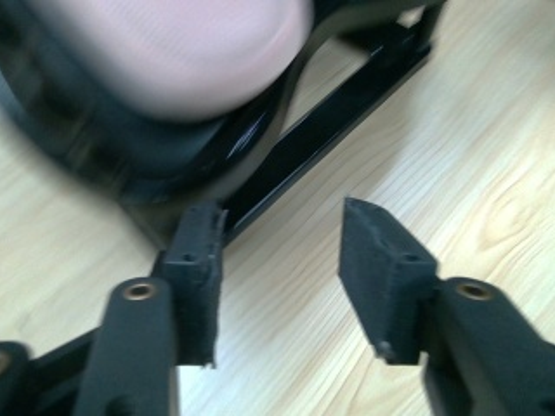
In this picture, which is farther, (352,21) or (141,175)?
(352,21)

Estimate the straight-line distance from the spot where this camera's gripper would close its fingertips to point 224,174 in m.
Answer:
0.051

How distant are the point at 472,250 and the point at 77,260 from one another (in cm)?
25.4

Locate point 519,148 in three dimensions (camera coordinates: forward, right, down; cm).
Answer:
(27.4, 16.5, -4.1)

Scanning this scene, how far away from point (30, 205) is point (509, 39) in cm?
39.4

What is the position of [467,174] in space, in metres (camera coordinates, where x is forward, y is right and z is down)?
(0.266, 0.127, -0.023)

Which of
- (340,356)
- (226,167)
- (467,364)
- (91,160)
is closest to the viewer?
(467,364)

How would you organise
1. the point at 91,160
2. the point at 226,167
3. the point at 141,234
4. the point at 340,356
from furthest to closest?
the point at 141,234, the point at 340,356, the point at 226,167, the point at 91,160

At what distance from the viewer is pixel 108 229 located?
9.87 inches

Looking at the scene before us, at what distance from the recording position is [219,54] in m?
0.137

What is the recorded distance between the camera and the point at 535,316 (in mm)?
225

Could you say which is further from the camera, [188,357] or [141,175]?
[141,175]

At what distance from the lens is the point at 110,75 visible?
12.7 cm

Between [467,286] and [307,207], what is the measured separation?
7.25 inches

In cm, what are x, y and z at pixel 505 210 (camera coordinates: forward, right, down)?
(25.4, 14.5, 0.2)

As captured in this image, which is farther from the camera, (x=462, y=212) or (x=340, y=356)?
(x=462, y=212)

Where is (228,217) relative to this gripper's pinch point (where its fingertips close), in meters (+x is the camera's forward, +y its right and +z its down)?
(0.128, -0.031, -0.001)

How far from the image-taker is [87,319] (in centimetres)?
22.5

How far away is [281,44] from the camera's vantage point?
0.146 m

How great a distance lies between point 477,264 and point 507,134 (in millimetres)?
103

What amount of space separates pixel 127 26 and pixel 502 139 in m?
0.257

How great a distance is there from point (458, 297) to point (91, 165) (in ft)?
0.385

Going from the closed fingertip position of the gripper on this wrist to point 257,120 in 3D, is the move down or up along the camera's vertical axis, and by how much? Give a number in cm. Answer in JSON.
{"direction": "up", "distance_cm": 4.4}

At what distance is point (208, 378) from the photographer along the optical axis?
0.211 m

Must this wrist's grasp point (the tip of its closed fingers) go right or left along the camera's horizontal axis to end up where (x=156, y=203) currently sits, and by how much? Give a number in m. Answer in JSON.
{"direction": "left", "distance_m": 0.047}

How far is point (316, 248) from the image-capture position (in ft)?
0.800

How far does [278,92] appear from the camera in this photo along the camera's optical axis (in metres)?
0.162
